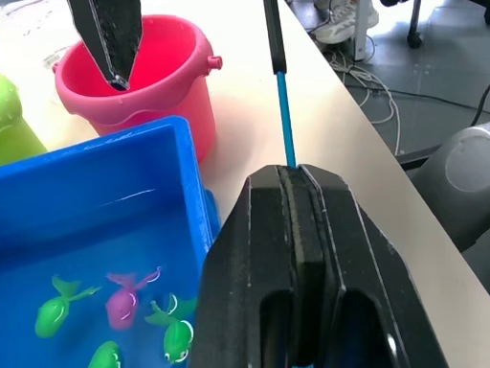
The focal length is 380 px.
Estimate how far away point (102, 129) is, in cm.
25.4
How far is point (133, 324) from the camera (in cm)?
21.8
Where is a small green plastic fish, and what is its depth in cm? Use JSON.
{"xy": [179, 333], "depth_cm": 20.0}
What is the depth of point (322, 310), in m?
0.06
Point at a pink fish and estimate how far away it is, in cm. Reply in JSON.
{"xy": [122, 305], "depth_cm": 22.3}
